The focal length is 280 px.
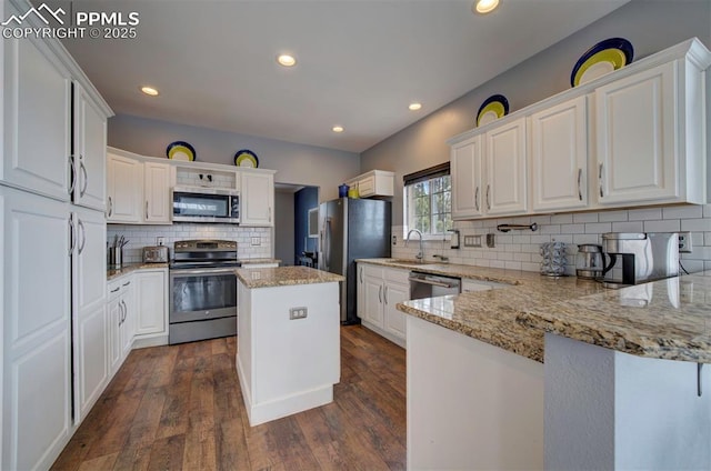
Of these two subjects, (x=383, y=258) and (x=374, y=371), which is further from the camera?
(x=383, y=258)

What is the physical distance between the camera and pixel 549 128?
6.70ft

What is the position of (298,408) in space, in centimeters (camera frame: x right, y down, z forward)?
(-39, 119, 195)

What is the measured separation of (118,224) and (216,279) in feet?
4.56

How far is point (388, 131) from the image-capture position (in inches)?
163

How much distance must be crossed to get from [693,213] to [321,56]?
2754mm

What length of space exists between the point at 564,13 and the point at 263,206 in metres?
3.58

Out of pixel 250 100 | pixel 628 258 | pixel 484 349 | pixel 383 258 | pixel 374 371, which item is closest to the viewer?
pixel 484 349

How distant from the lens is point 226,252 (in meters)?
3.80

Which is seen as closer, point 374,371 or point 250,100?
point 374,371

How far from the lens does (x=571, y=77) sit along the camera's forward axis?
212 cm

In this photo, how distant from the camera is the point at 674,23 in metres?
1.70

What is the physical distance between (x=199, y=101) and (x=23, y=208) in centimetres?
243

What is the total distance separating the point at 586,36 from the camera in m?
2.10

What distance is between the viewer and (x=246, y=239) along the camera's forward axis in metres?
4.12

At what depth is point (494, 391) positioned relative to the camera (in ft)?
2.60

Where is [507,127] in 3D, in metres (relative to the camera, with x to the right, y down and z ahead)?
(1.24, -0.89, 2.33)

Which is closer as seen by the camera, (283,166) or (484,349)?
(484,349)

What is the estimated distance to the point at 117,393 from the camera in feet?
7.04

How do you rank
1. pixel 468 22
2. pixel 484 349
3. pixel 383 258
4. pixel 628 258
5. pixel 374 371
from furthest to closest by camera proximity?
pixel 383 258, pixel 374 371, pixel 468 22, pixel 628 258, pixel 484 349

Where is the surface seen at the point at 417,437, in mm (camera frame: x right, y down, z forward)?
(222, 726, 1021)

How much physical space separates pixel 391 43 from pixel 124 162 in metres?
3.06

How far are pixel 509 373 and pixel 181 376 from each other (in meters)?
2.66
